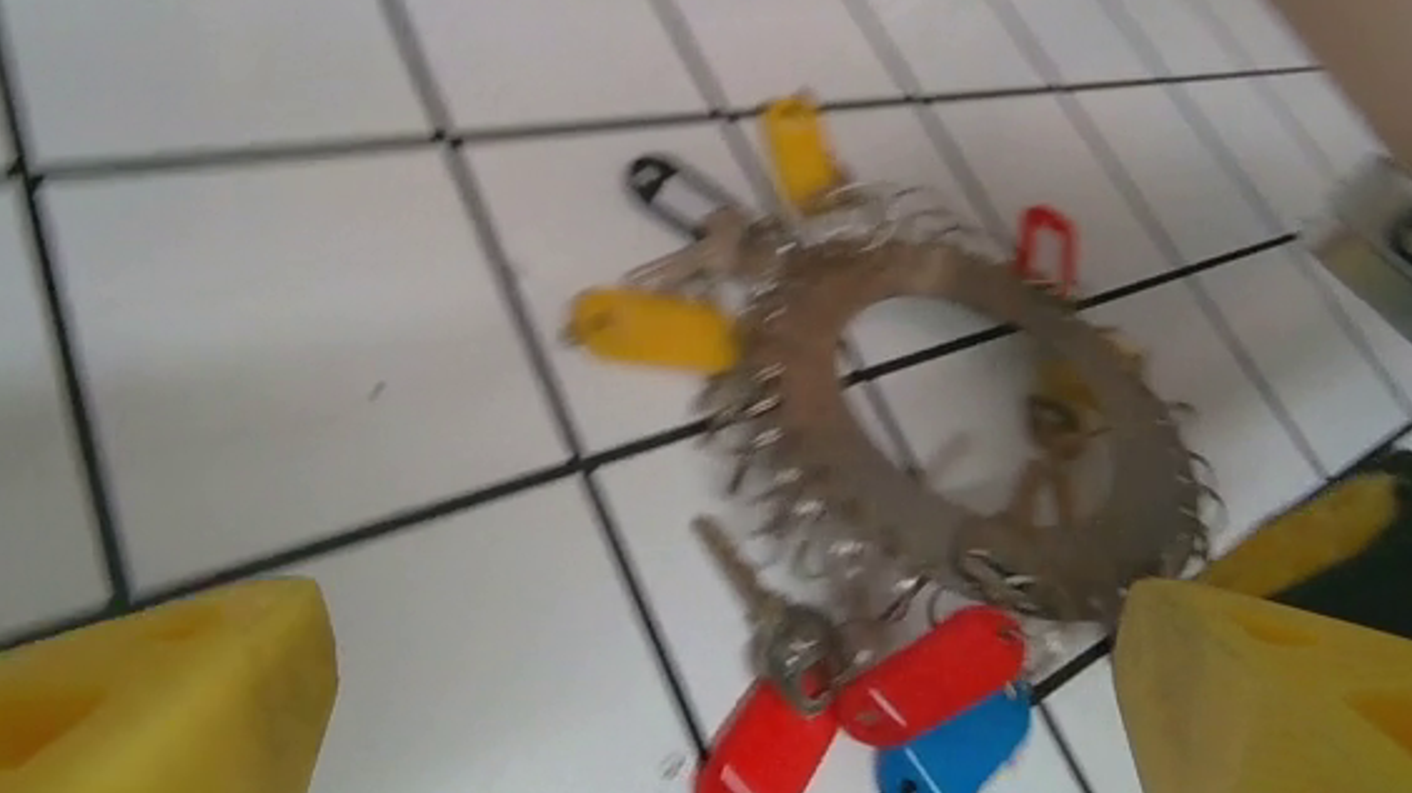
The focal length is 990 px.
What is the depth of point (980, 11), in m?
0.46
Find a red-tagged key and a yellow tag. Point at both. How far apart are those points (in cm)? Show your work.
Red-tagged key: at (962, 661), depth ≈ 22.8 cm
Yellow tag: at (624, 323), depth ≈ 26.8 cm
Gap across the image ≈ 11.1 cm
Depth gap = 26.8 - 22.8 = 4.0 cm
Total distance = √(gap across the image² + depth gap²) = √(11.1² + 4.0²) = 11.8 cm
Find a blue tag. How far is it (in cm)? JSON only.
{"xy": [935, 774], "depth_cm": 23.5}
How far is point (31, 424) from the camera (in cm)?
19.3
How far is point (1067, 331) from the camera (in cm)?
34.4
